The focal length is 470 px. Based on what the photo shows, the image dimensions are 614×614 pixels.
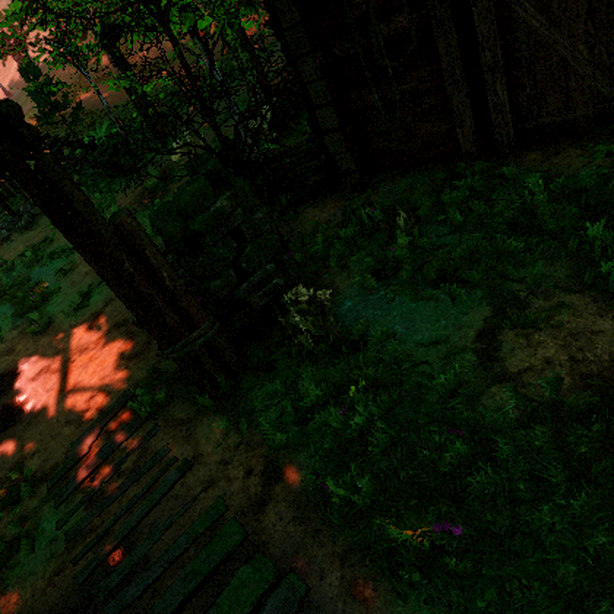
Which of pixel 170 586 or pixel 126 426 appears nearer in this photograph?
pixel 170 586

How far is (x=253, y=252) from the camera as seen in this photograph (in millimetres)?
5396

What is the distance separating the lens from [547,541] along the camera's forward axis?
303cm

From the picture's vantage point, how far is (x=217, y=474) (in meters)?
4.61

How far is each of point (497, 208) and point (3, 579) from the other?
22.8ft

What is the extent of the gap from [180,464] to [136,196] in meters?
9.94

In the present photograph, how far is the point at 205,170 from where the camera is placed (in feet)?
16.9

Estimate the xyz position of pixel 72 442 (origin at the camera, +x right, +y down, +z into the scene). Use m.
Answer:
(-3.16, 1.82, 5.90)

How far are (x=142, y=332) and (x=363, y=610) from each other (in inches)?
208

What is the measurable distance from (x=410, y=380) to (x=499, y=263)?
1.74 m

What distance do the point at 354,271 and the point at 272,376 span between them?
1790 millimetres

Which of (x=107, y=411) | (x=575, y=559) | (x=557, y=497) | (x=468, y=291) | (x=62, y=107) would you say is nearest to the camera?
(x=575, y=559)

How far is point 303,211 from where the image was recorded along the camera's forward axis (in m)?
7.87

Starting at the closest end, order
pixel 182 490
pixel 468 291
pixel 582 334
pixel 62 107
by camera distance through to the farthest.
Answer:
pixel 582 334, pixel 182 490, pixel 468 291, pixel 62 107

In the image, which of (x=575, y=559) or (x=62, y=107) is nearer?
(x=575, y=559)

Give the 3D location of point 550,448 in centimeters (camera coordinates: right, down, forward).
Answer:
(171, 101, 354)

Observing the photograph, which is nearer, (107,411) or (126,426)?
(126,426)

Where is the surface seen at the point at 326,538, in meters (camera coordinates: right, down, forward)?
(0.14, 1.86, 3.73)

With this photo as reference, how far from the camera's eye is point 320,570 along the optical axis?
3.57 meters

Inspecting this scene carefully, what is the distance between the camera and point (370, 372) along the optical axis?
4427 mm

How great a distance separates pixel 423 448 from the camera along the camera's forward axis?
382cm

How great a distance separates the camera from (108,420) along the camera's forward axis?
19.4 feet

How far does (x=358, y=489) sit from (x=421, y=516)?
1.76 feet
